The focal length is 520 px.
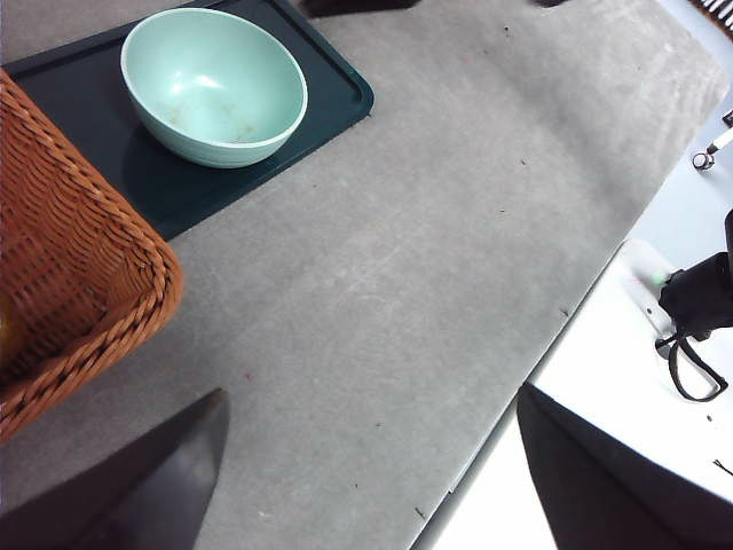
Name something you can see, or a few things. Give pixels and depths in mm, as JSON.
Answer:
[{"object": "pale grey-white floor", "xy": [641, 402], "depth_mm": 447}]

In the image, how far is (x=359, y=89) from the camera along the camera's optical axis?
47.4cm

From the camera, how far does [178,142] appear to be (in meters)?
0.339

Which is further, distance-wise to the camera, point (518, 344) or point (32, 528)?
point (518, 344)

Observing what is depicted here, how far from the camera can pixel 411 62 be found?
1.731 feet

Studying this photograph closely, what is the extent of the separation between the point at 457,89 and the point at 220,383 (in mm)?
380

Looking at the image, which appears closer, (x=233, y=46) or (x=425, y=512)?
(x=425, y=512)

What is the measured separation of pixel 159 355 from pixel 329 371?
0.108 m

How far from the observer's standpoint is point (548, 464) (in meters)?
0.104

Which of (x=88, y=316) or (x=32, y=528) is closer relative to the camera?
(x=32, y=528)

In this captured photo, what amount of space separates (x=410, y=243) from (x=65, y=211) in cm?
24.4

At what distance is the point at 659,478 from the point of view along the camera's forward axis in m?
0.080

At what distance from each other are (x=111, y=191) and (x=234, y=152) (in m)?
0.086

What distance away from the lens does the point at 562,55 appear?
641mm

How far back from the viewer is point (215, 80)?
1.342 feet

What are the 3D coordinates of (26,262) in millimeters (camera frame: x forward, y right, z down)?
(304, -203, -8)

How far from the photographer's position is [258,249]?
0.374m

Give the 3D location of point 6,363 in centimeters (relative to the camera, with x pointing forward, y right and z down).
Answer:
(26.3, -18.6, 4.4)
